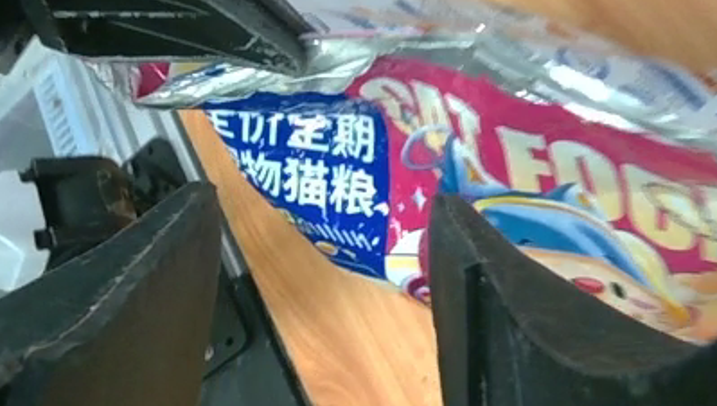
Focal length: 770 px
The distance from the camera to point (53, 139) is 28.4 inches.
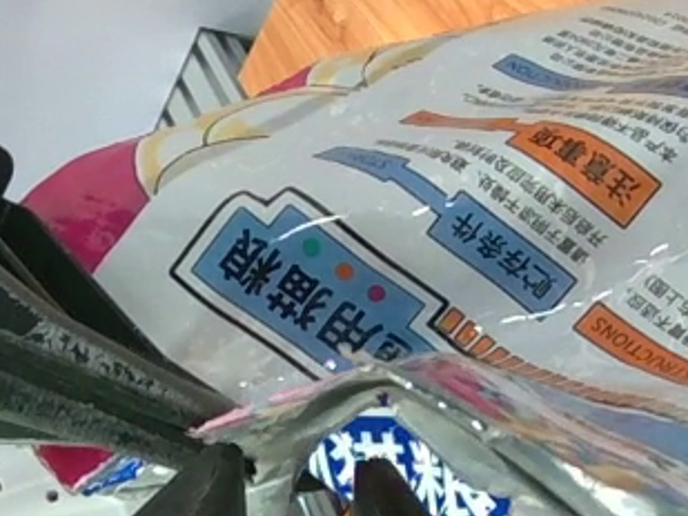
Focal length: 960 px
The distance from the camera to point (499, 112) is 8.8 inches.
